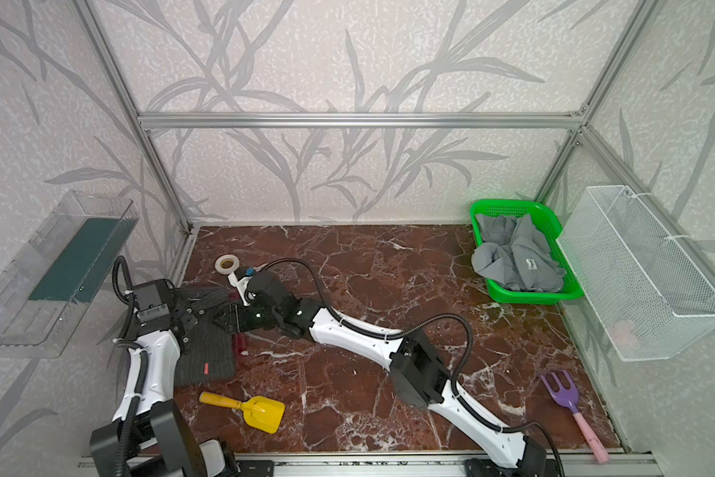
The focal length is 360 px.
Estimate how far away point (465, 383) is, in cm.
89.3
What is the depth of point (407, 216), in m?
1.278
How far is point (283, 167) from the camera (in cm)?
111.7
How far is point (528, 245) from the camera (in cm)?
103.5
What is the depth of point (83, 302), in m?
0.633
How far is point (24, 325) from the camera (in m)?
0.622
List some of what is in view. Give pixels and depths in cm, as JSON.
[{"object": "green plastic basket", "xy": [521, 258], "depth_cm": 104.8}]
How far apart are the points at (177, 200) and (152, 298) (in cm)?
61.3
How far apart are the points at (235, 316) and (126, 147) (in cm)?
57.5
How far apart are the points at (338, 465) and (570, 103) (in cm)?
108.0
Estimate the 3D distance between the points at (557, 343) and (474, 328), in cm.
22.1
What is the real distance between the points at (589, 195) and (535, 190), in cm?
40.8
